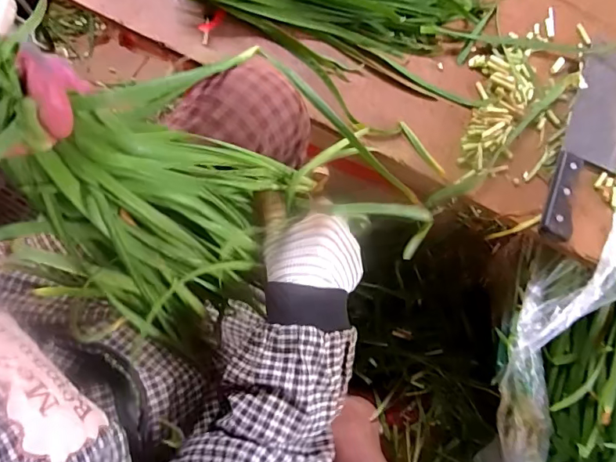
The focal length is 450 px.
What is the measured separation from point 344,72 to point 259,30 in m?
0.12

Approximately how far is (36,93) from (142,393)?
8.54 inches

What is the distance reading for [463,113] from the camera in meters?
0.51

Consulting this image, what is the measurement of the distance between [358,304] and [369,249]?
97 millimetres

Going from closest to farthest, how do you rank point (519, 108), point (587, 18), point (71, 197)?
point (71, 197) < point (519, 108) < point (587, 18)

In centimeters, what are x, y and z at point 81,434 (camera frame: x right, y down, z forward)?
(-13.5, 12.2, 27.5)

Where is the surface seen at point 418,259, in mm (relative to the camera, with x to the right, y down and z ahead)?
(195, 51, 790)

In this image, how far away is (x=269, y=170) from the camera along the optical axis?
0.40m

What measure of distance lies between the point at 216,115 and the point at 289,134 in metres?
0.07

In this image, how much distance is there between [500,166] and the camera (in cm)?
48.4

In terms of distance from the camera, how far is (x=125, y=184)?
313 millimetres

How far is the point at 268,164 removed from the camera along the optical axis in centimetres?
39.5

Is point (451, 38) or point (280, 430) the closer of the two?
point (280, 430)

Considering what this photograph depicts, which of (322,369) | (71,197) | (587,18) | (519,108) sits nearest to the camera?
(71,197)

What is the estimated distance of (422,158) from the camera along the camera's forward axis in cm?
48.8

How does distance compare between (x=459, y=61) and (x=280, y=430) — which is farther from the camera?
(x=459, y=61)

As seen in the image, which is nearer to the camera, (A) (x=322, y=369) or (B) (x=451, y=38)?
(A) (x=322, y=369)

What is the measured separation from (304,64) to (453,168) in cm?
21.4

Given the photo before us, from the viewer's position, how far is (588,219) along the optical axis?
46.5 centimetres

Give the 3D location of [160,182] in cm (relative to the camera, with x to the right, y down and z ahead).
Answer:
(-10.5, -3.4, 32.5)

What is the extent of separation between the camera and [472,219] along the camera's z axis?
2.888ft

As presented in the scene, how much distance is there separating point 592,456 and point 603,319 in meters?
0.15

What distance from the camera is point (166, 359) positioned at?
0.38 m
